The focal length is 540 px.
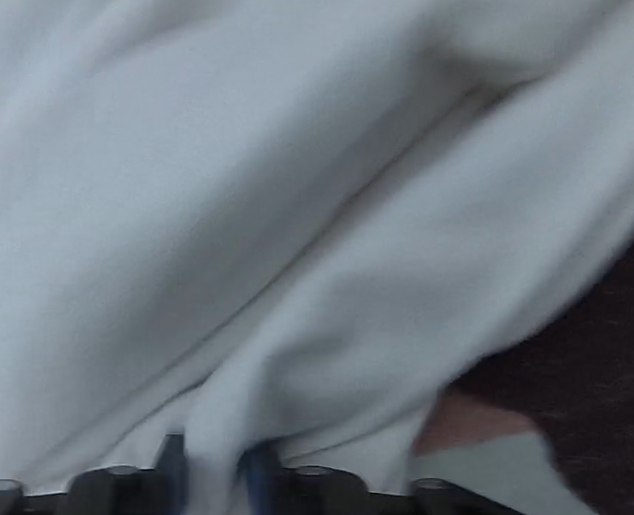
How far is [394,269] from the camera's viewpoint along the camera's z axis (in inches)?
4.25

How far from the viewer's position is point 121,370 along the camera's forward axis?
112 millimetres

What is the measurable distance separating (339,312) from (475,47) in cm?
6.5

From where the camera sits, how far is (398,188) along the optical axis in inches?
4.55

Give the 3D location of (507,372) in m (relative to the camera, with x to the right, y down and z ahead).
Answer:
(0.054, 0.030, 0.143)

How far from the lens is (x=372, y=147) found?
0.11m

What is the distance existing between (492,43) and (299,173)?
0.05 meters

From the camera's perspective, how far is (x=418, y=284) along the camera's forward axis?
109 millimetres

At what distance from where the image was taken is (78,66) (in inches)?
5.06

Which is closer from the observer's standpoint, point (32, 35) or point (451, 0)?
point (451, 0)

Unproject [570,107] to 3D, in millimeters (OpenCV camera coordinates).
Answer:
(57, -34, 109)

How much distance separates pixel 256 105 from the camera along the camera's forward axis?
0.11 meters

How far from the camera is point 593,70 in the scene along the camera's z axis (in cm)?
10.9

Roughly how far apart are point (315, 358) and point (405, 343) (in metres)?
0.02

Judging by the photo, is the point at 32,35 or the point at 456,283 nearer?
the point at 456,283

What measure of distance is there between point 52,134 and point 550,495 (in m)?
0.17

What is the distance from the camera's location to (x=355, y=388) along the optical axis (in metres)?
0.11

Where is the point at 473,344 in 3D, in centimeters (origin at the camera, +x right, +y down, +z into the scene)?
(3.3, 1.7, 11.1)

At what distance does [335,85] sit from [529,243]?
1.99 inches

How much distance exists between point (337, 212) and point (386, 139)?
19 mm
